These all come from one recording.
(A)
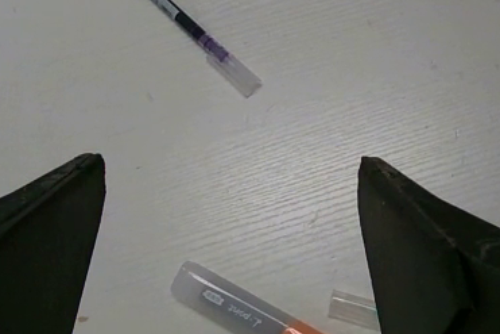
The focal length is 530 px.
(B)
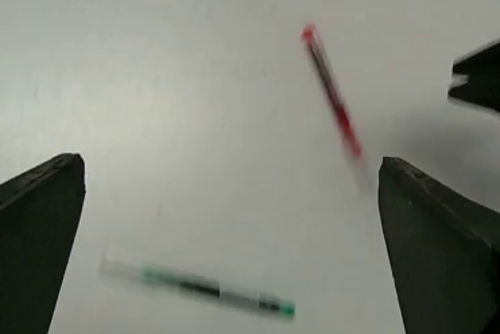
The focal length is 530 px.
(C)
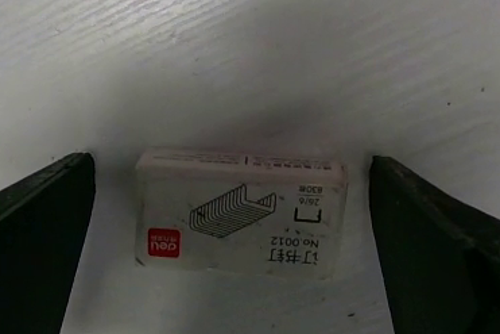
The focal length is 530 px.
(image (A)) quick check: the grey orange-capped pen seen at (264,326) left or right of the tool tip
right
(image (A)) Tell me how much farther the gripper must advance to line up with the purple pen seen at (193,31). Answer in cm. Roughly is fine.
21 cm
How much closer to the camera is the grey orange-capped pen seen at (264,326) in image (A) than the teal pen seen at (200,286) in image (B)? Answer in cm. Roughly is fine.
6 cm
